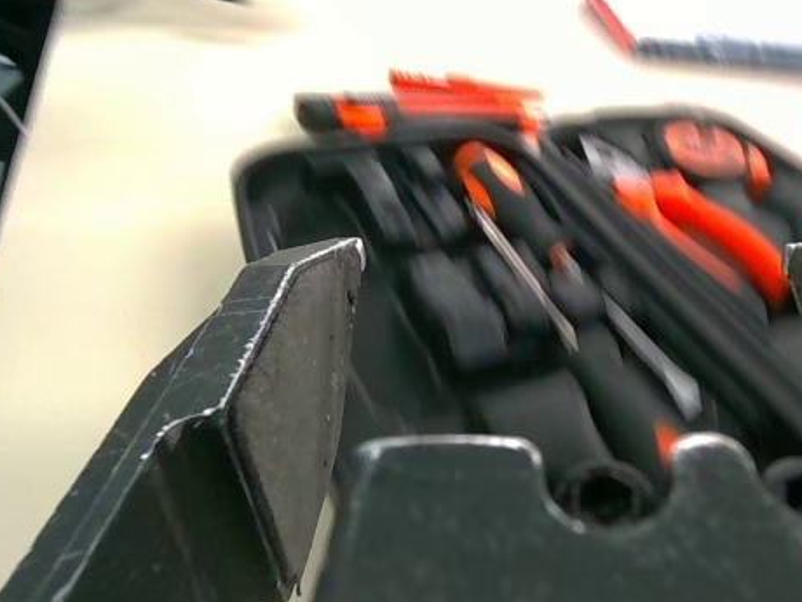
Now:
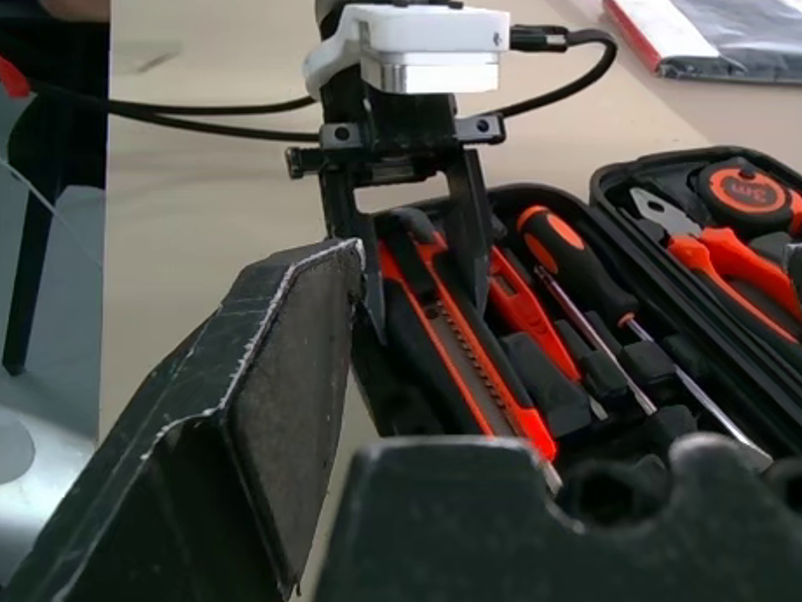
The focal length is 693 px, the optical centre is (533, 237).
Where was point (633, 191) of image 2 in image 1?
[582, 137]
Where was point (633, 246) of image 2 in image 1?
[576, 188]
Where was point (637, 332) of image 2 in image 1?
[570, 267]
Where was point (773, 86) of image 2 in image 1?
[749, 69]
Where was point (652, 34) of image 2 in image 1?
[628, 17]
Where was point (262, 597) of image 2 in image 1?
on the gripper
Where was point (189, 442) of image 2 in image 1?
on the gripper
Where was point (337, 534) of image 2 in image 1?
on the gripper
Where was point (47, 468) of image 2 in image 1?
out of view
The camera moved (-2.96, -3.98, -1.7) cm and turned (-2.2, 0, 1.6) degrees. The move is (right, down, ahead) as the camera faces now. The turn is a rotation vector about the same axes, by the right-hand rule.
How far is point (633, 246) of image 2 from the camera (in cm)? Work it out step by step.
Same point in image 1: (576, 188)
Lens distortion: small
Corrected for the turn = (576, 188) rotated by (2.2, 0, -1.6) degrees = (574, 160)
Parallax in y = 160 - 246 = -86 px
Pixels from centre = 160 - 237 = -77 px
Depth = (focal length * move down - pixels from centre * move ahead) / parallax = (693 * (-3.98) - (-77) * (-1.7)) / (-86) = (-2758.14 - 130.9) / (-86) = -2889.04 / (-86) = 33.6 cm
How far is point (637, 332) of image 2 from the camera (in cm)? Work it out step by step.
Same point in image 1: (570, 267)
Lens distortion: small
Corrected for the turn = (570, 267) rotated by (2.2, 0, -1.6) degrees = (570, 239)
Parallax in y = 239 - 332 = -93 px
Pixels from centre = 239 - 237 = 2 px
Depth = (focal length * move down - pixels from centre * move ahead) / parallax = (693 * (-3.98) - 2 * (-1.7)) / (-93) = (-2758.14 - (-3.4)) / (-93) = -2754.74 / (-93) = 29.6 cm
